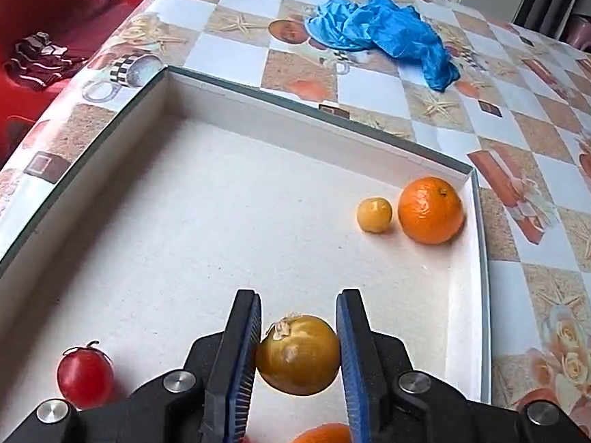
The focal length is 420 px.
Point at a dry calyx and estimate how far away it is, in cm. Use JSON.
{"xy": [298, 355], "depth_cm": 10.6}
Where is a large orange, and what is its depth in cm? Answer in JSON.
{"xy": [431, 211], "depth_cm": 22.8}
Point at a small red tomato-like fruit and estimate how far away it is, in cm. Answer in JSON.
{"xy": [84, 375], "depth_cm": 13.3}
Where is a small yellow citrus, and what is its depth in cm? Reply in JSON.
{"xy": [375, 215], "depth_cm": 23.3}
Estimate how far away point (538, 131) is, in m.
0.383
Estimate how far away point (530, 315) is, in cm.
22.6
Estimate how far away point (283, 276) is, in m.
0.209
